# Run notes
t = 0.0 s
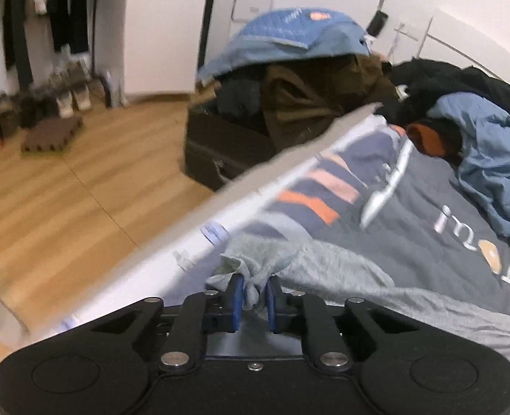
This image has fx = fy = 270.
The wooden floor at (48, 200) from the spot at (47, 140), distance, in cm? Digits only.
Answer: 34.0
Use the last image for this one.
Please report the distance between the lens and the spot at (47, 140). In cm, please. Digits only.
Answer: 86.7
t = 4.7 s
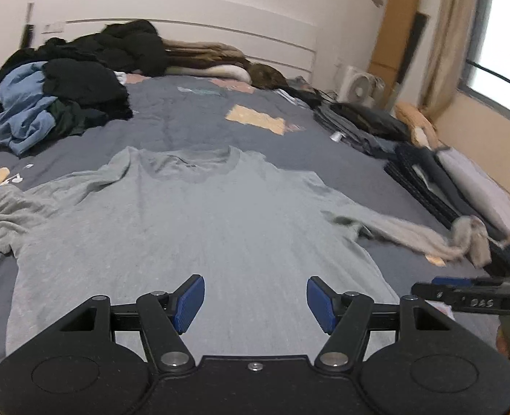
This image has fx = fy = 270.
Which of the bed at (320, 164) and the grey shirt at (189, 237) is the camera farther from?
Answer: bed
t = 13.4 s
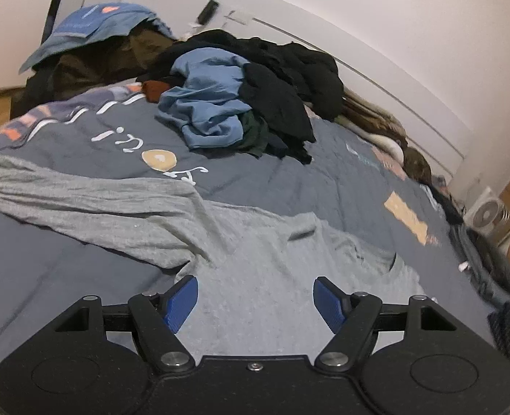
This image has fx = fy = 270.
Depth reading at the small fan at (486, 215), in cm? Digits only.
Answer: 133.1
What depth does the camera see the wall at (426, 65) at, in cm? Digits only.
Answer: 124.9
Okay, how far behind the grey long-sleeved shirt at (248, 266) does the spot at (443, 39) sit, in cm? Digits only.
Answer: 82.0
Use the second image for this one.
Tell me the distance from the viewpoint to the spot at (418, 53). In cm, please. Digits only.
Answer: 140.3
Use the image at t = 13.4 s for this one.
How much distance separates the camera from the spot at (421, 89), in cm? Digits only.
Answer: 132.2
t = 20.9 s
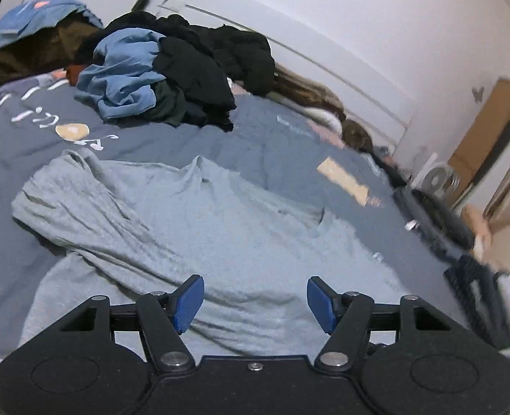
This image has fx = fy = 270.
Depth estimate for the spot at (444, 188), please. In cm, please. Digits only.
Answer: 158.7
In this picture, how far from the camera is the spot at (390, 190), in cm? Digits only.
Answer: 103.7
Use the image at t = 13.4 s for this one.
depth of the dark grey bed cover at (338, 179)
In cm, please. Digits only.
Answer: 69.0
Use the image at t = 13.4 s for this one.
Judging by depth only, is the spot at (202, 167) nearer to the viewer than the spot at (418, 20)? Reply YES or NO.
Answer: YES
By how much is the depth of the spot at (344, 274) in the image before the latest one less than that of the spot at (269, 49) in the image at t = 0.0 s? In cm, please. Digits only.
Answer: 21.0
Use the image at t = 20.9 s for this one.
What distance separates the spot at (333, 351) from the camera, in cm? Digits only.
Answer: 6.2
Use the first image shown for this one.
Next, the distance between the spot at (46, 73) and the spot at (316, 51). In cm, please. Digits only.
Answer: 133.6
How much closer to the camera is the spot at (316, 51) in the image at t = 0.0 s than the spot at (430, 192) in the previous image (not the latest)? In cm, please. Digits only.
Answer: 58.1
